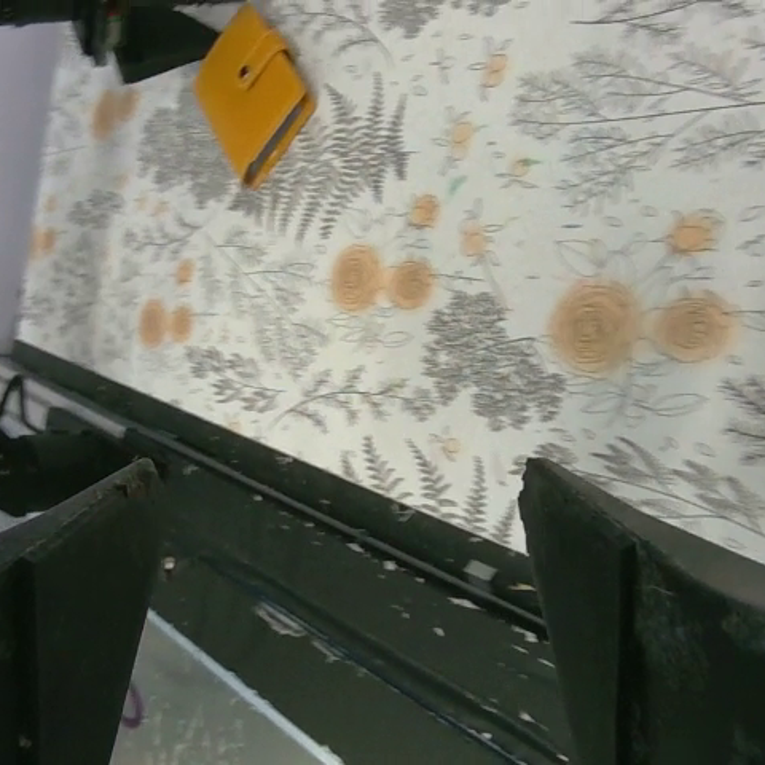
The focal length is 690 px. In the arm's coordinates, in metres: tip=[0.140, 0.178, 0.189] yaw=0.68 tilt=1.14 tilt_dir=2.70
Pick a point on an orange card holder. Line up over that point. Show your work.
Orange card holder: at (257, 104)
Going straight down, the gripper lands at: (655, 460)
Error right in the picture ≈ -0.233 m
Error up in the picture ≈ 0.228 m
Picture right, in the arm's axes = (cos(yaw), sin(yaw)) = (cos(0.68), sin(0.68)) = (0.778, 0.629)
Picture up, in the arm's axes = (-sin(yaw), cos(yaw)) = (-0.629, 0.778)
Move = error right × picture right + error up × picture up = -0.233 × (0.778, 0.629) + 0.228 × (-0.629, 0.778) = (-0.325, 0.031) m
New position = tip + move = (0.140, 0.178) + (-0.325, 0.031) = (-0.185, 0.209) m
Distance to move = √((-0.325)² + 0.031²) = 0.326 m
Lined up already (within 0.02 m)? 0.326 ≥ 0.02, so no
